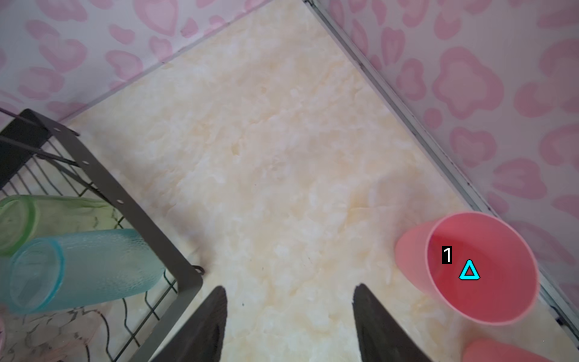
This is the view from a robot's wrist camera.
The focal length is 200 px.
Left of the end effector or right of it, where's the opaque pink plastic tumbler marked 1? right
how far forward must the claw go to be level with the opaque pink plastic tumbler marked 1 around 9.1 centimetres
